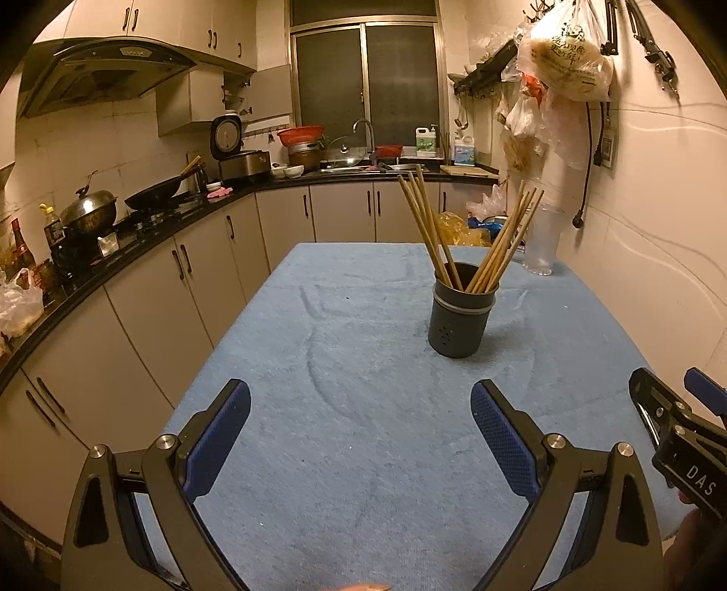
Does the blue cloth at (x=345, y=363) fall at a range of less than 200mm from the camera? Answer yes or no.
no

Does pixel (x=390, y=276) fall at a range of less than 300mm from the camera? Answer yes or no.
no

Does pixel (x=401, y=351) fall at a range of less than 160mm from the camera? Answer yes or no.
no

Does pixel (x=461, y=505) fall at a range of less than 400mm from the camera? Answer yes or no.
yes

Does pixel (x=396, y=232) fall at a range of less than 2000mm from the camera? Answer yes or no.
yes

Does pixel (x=514, y=189) fall at a range of less than 2100mm from the camera? Answer yes or no.
yes

